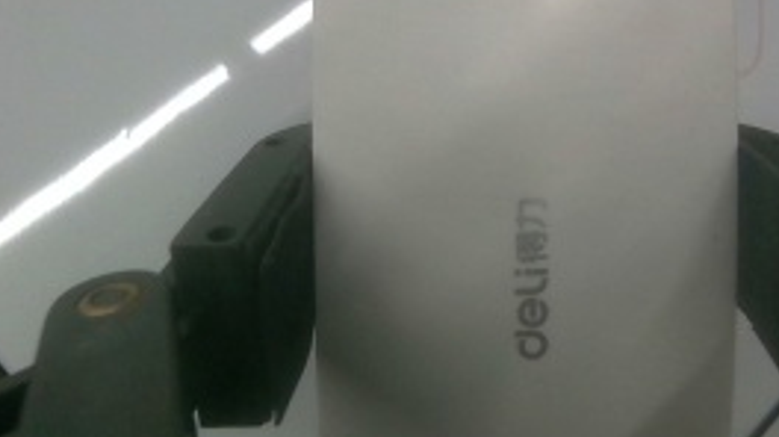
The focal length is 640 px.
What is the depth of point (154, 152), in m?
0.150
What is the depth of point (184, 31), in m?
0.156
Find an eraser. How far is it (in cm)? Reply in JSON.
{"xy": [529, 160], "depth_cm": 8.9}
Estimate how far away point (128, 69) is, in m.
0.151
